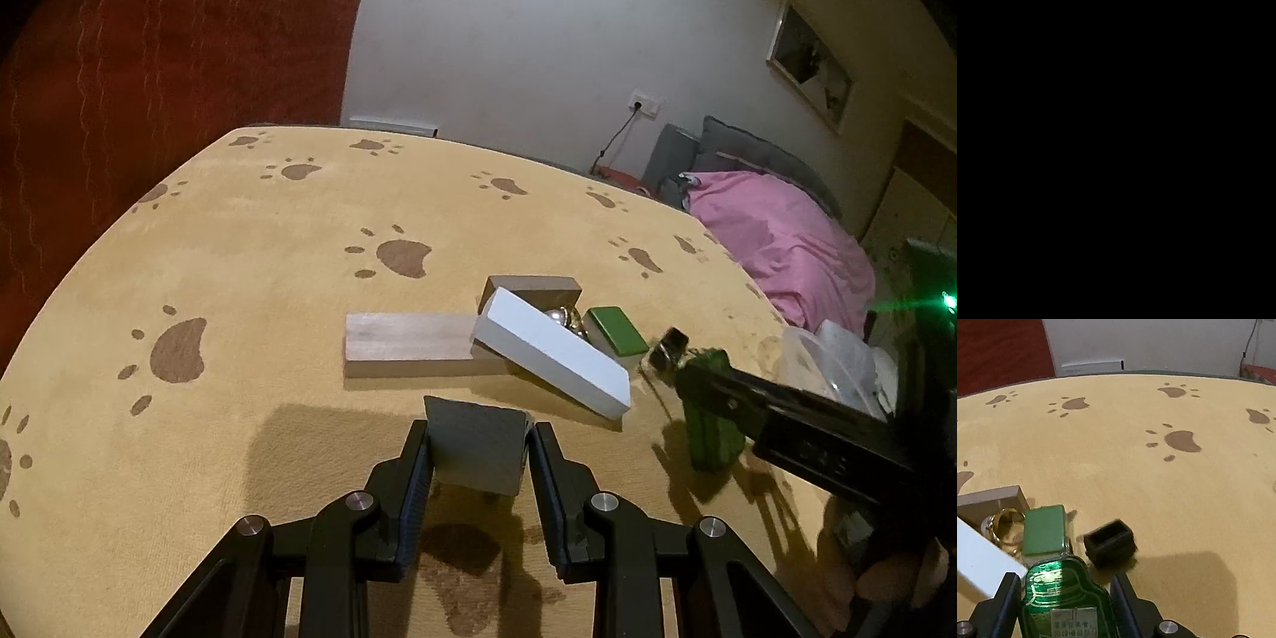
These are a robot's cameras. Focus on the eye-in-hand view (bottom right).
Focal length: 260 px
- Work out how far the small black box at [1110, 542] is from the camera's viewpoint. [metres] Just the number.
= 0.145
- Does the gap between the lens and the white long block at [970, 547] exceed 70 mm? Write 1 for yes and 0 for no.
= 1
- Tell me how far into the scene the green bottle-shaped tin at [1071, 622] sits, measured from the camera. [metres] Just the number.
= 0.090
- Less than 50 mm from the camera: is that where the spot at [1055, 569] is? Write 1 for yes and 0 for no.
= 0
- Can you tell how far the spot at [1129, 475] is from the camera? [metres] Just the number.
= 0.228
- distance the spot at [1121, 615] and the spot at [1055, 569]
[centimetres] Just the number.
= 3.6
